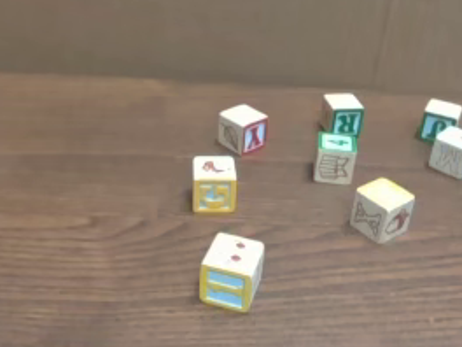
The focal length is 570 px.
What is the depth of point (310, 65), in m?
0.618
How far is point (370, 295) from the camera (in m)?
0.348
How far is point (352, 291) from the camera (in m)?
0.351
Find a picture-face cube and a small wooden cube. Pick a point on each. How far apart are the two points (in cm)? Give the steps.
Picture-face cube: at (233, 258), depth ≈ 32.5 cm
Small wooden cube: at (385, 202), depth ≈ 38.3 cm
Difference across the image ≈ 10.7 cm
Depth difference = 38.3 - 32.5 = 5.8 cm
Straight-line distance = √(difference across the image² + depth difference²) = √(10.7² + 5.8²) = 12.2 cm
